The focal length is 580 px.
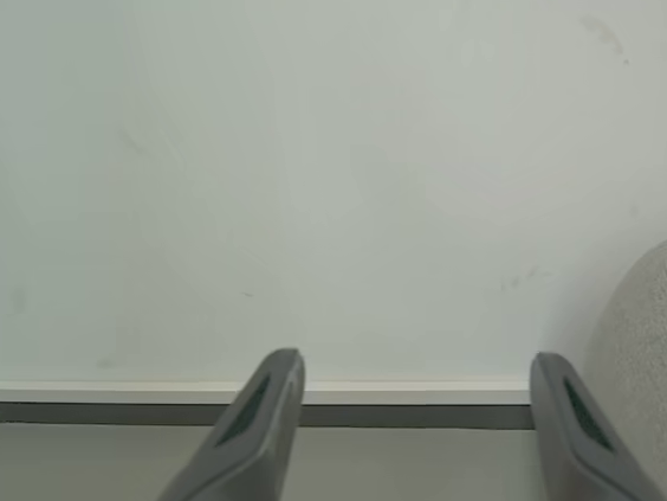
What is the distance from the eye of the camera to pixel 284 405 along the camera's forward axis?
3.64 inches

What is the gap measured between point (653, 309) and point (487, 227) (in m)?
0.227

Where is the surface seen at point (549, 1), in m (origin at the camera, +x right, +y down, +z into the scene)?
(0.163, -0.189, 0.443)

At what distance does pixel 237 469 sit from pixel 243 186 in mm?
514

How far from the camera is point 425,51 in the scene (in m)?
0.483

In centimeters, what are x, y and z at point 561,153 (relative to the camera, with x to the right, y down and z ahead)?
(19.7, -8.6, 49.3)

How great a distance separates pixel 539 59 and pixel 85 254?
0.496 m

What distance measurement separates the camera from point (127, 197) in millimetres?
614

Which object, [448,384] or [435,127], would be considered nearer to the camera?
[435,127]

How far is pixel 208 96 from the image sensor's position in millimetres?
545

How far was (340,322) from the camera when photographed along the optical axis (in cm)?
63.3

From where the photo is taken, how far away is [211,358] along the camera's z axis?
70.0 centimetres

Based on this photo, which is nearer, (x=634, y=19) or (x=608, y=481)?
(x=608, y=481)

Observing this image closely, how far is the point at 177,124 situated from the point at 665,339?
0.449 meters

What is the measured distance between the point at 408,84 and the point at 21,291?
50.1 cm

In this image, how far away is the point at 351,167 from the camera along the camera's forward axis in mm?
545

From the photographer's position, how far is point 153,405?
2.477ft

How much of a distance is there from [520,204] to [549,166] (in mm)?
43

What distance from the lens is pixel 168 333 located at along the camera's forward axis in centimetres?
69.2

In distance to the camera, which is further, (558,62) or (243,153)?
(243,153)

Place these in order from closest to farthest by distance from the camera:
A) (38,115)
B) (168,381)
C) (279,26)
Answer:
(279,26), (38,115), (168,381)

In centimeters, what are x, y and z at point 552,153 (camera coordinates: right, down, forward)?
(19.0, -8.6, 49.5)

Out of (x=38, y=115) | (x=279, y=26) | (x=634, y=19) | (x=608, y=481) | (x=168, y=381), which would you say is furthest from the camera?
(x=168, y=381)
